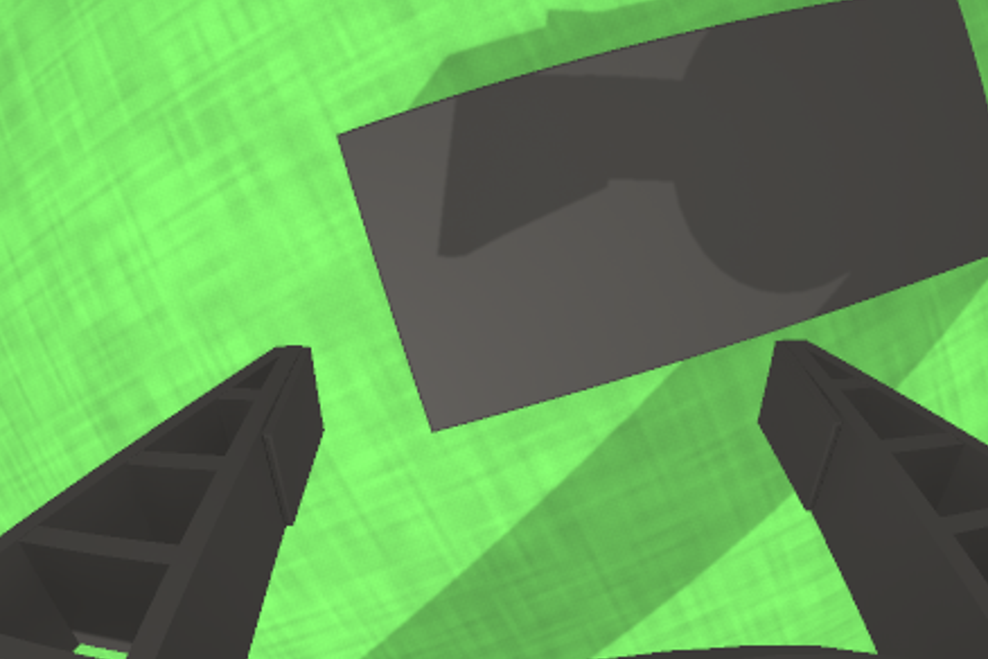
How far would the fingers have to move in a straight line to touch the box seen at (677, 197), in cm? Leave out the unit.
6.8
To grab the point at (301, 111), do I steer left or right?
left
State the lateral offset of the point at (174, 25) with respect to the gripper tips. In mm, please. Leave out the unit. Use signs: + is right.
-120
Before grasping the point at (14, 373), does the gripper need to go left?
yes
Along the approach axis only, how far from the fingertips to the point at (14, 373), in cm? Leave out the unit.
9.5
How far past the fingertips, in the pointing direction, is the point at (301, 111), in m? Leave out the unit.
0.117
